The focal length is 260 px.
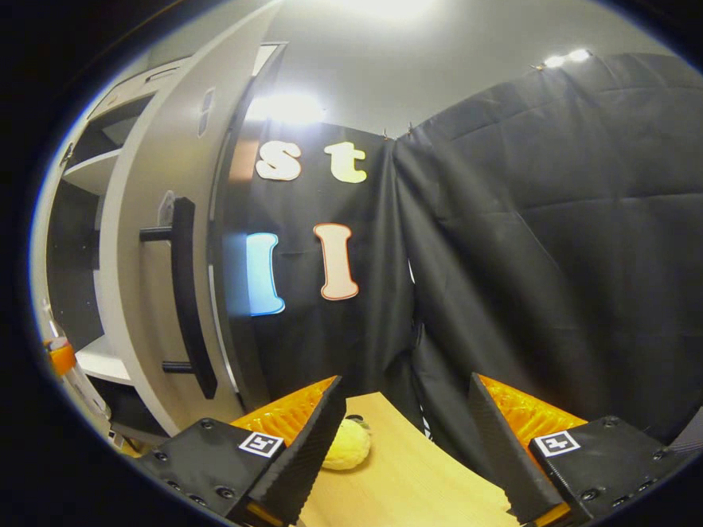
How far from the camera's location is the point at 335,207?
952 millimetres

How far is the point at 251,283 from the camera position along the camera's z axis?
726 millimetres

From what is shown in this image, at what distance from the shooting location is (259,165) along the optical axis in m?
0.87

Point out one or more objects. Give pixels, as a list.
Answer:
- counter [399,489]

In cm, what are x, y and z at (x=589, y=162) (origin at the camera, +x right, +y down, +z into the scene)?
(54.1, -29.2, 35.7)

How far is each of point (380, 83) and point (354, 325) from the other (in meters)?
2.30

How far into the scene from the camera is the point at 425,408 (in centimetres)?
82.3

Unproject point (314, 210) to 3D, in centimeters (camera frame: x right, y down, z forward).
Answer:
(-14.3, -21.8, 91.0)

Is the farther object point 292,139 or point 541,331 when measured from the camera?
point 292,139

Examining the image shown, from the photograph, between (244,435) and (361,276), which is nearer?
(244,435)

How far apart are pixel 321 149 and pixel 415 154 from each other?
1.366 feet

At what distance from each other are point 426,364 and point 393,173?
96.1 centimetres

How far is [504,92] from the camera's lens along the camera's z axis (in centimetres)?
56.0

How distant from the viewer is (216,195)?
308 millimetres

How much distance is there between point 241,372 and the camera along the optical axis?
33.4 centimetres

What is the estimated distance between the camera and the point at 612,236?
12.84 inches

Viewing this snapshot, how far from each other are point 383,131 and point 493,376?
4.792 ft

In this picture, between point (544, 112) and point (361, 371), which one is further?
point (361, 371)
